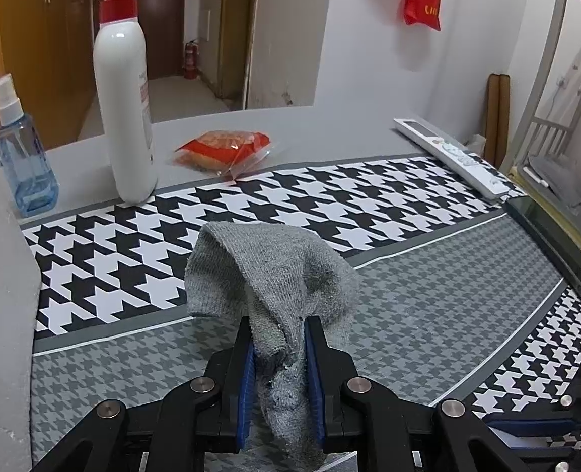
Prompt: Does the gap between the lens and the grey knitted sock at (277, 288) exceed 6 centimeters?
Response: Yes.

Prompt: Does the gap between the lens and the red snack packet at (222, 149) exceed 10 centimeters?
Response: Yes.

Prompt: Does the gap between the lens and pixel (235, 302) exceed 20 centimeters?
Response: No.

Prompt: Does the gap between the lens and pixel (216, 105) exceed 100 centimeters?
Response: Yes.

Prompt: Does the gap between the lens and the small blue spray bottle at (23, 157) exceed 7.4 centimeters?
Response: Yes.

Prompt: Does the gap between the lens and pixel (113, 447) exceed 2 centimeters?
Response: Yes.

